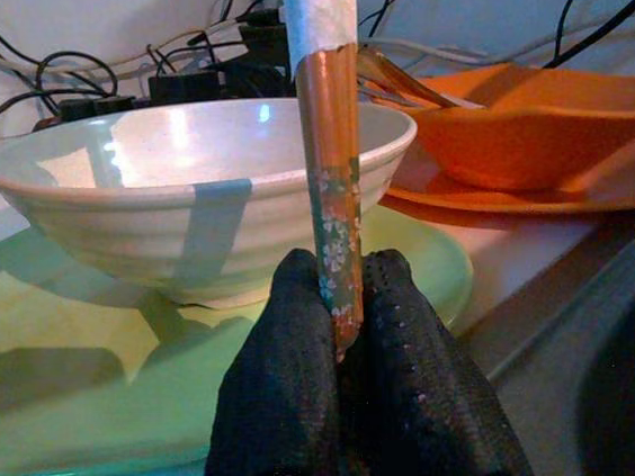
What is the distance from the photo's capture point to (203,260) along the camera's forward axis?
0.464 ft

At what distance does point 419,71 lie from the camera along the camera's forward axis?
0.56 metres

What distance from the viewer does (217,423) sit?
0.06 m

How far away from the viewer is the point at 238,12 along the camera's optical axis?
69.1cm

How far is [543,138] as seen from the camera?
0.23 meters

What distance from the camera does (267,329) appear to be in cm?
7.0

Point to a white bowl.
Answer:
(196, 187)

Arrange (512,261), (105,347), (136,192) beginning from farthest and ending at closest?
(512,261)
(105,347)
(136,192)

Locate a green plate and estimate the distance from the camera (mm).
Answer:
(85,387), 153 mm

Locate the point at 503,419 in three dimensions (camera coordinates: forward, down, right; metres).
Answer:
(0.061, 0.024, 0.025)

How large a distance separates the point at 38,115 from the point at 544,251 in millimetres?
632

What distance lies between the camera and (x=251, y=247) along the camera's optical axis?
140 millimetres

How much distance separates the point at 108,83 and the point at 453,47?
463 millimetres

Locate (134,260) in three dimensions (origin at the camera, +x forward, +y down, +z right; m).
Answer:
(0.140, 0.007, -0.057)

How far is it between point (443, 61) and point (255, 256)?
1.553 ft

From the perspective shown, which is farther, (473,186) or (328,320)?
(473,186)

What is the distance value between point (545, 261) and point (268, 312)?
0.19 meters

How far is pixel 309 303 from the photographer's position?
0.07 meters

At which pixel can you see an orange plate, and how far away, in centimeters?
(580,191), 28.0 centimeters

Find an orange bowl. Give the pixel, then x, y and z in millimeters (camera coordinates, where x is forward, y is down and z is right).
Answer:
(534, 129), at (228, -54, 108)

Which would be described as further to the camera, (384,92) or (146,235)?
(384,92)
